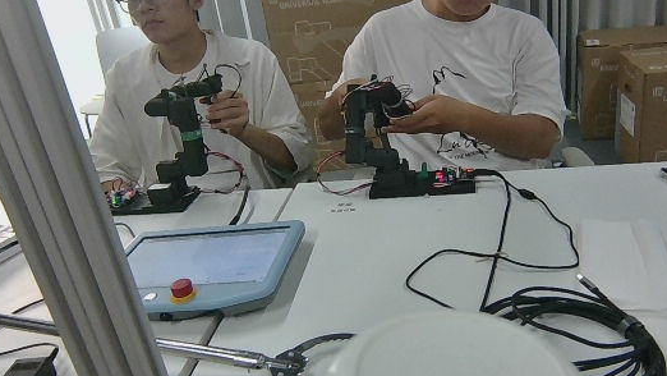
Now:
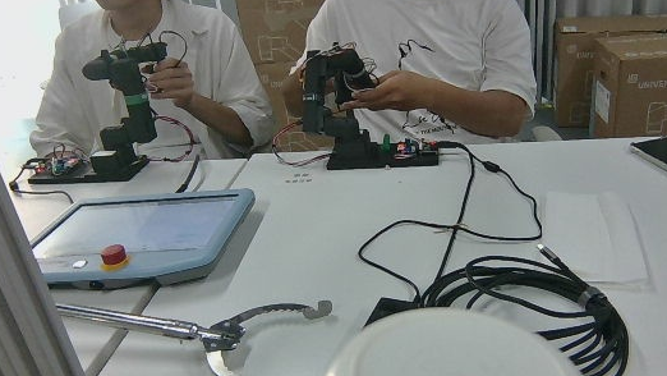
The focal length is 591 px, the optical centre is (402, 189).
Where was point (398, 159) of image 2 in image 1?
[436, 187]
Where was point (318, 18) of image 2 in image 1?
[355, 46]
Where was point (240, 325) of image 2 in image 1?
[303, 355]
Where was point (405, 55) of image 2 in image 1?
[439, 82]
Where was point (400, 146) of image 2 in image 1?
[438, 174]
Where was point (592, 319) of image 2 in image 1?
[631, 348]
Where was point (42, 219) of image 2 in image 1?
hidden
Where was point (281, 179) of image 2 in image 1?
[327, 209]
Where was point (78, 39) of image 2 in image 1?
[128, 73]
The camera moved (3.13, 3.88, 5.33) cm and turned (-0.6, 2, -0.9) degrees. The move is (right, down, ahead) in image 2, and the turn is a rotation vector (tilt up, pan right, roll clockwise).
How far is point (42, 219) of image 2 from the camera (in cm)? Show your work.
Match in image 1: hidden, so can't triangulate
Depth by eye ≈ 93.3 cm
